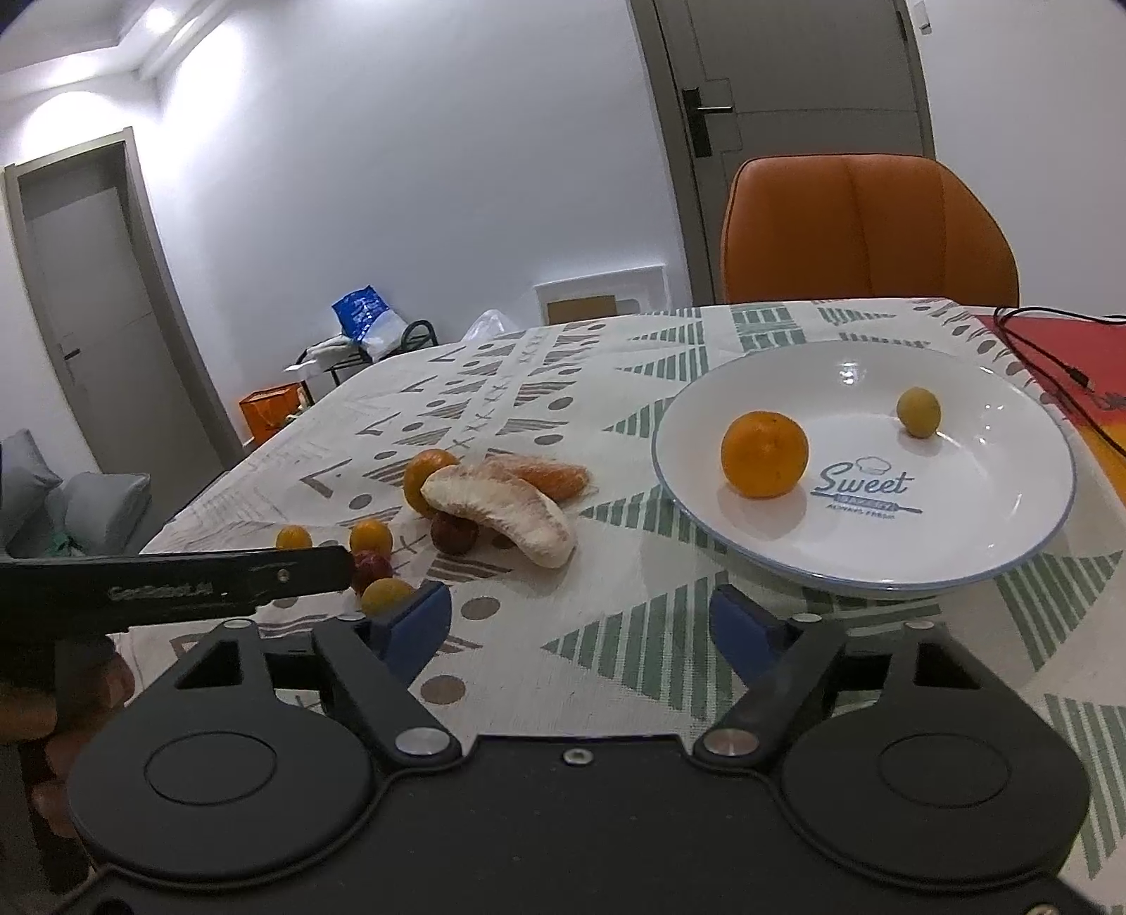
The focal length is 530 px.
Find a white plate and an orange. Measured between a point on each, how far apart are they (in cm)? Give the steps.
White plate: pixel (885, 509), depth: about 21.4 cm
Orange: pixel (764, 452), depth: about 22.6 cm
Difference across the image: about 6.5 cm
Depth difference = 22.6 - 21.4 = 1.2 cm
Straight-line distance = sqrt(difference across the image^2 + depth difference^2) = sqrt(6.5^2 + 1.2^2) = 6.6 cm
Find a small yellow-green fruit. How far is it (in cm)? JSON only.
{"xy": [920, 414], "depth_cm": 24.0}
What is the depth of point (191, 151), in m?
1.725
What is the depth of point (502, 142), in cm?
154.3
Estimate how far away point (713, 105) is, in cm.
131.6
